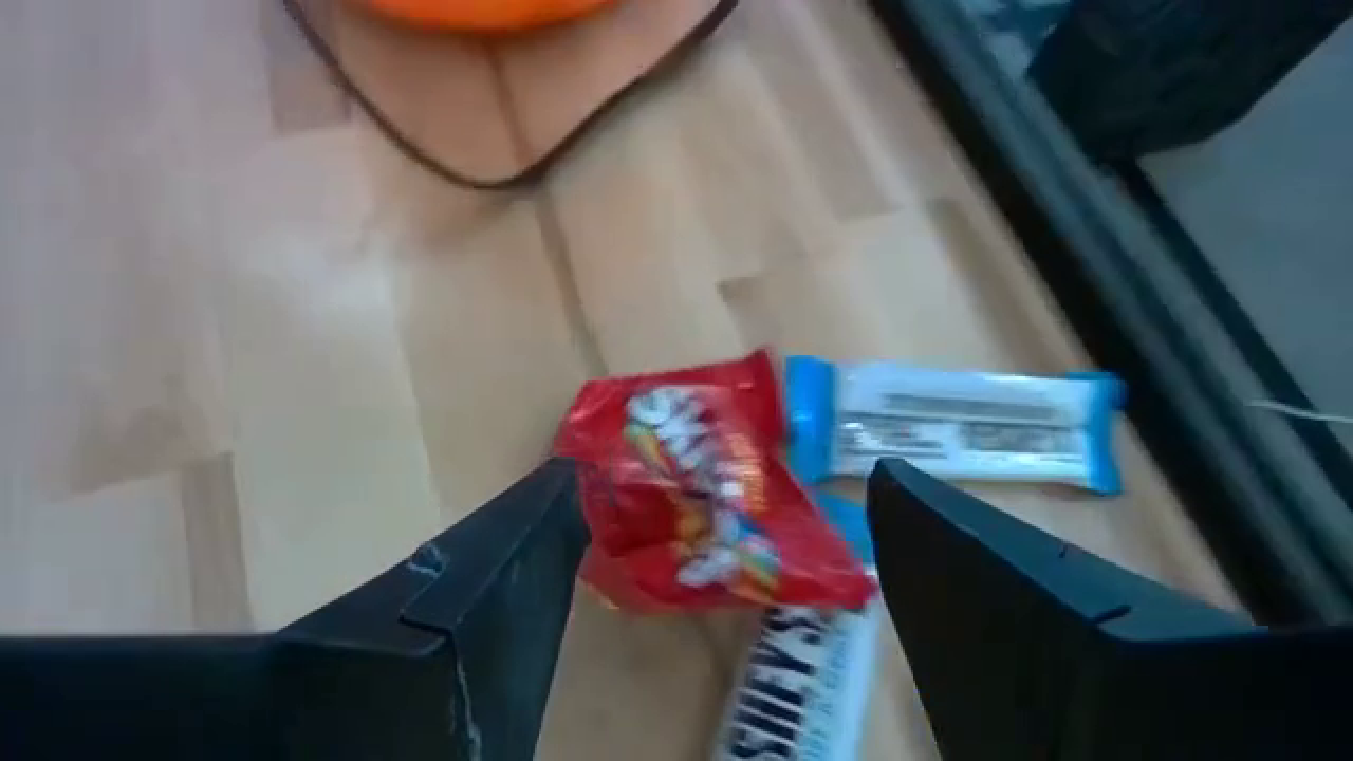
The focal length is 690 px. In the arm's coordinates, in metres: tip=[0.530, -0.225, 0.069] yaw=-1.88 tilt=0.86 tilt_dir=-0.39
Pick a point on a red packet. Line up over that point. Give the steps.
Red packet: at (698, 518)
Going straight down, the gripper lands at: (708, 551)
Error right in the image ≈ -0.001 m
Error up in the image ≈ 0.008 m
Image right, in the arm's axes = (cos(yaw), sin(yaw)) = (cos(-1.88), sin(-1.88)) = (-0.304, -0.953)
Image up, in the arm's axes = (-sin(yaw), cos(yaw)) = (0.953, -0.304)
Move = error right × image right + error up × image up = -0.001 × (-0.304, -0.953) + 0.008 × (0.953, -0.304) = (0.008, -0.001) m
Goal = tip + move = (0.530, -0.225) + (0.008, -0.001) = (0.538, -0.226) m
Length of the move = √(0.008² + (-0.001)²) = 0.008 m
Already lined up (within 0.02 m)? 0.008 < 0.02, so yes
